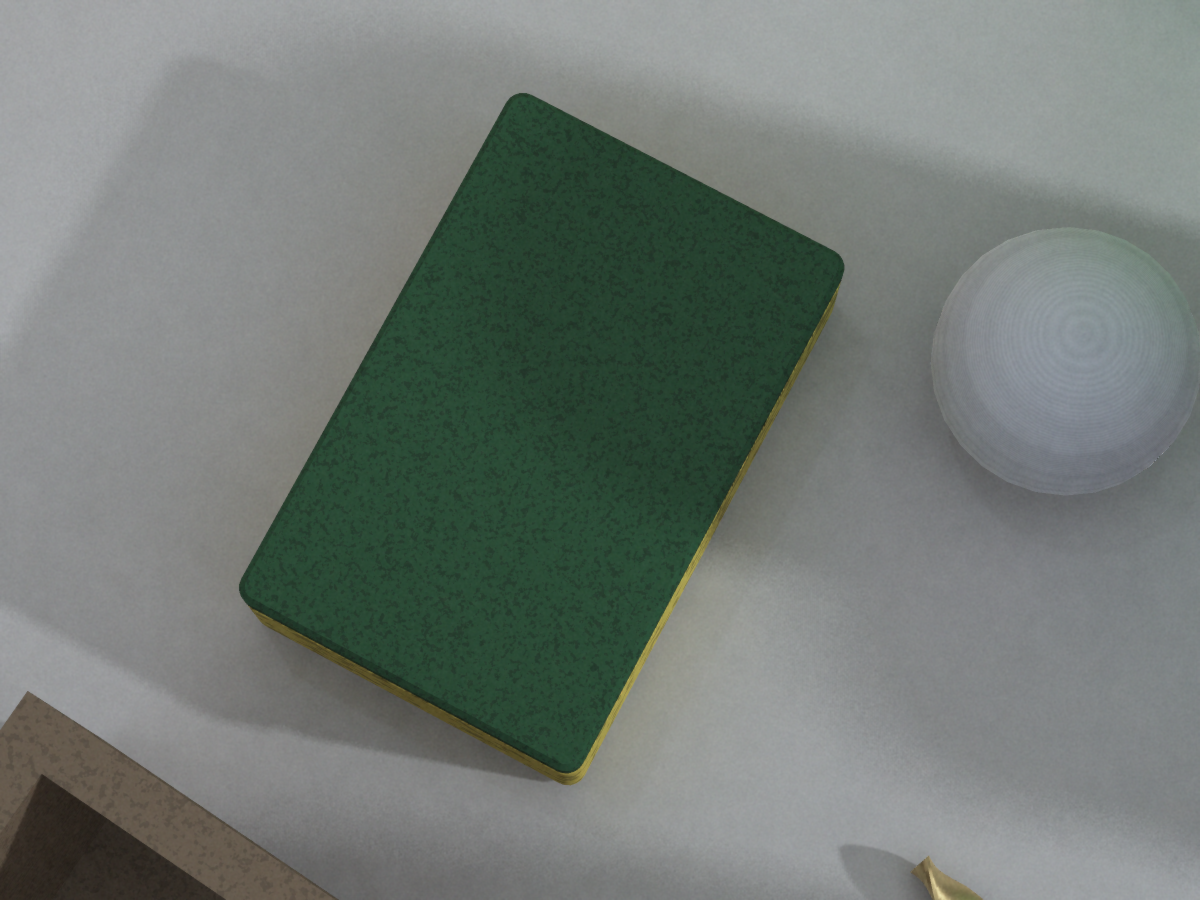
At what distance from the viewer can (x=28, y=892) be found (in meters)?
0.540

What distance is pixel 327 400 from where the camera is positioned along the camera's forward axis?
57.9 cm

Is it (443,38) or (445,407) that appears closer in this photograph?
(445,407)

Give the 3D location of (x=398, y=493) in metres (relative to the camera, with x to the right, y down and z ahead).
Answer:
(-0.032, 0.007, 0.546)

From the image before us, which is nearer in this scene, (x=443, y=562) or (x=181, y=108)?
(x=443, y=562)

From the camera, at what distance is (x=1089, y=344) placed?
537 mm

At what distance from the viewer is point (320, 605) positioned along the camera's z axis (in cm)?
54.3

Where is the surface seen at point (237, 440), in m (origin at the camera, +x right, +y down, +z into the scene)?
(-0.060, -0.002, 0.578)

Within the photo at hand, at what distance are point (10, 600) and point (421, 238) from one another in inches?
3.57

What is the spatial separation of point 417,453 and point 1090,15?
141 millimetres

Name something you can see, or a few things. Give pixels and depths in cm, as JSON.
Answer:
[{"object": "sponge", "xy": [543, 437], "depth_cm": 54.8}]

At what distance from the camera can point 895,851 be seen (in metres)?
0.566

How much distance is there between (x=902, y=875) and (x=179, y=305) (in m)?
0.152

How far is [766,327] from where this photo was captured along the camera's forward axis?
550 mm

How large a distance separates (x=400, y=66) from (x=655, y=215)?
0.062m

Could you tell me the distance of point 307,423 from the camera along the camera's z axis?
22.79 inches

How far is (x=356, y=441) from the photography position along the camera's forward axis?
54.8 centimetres
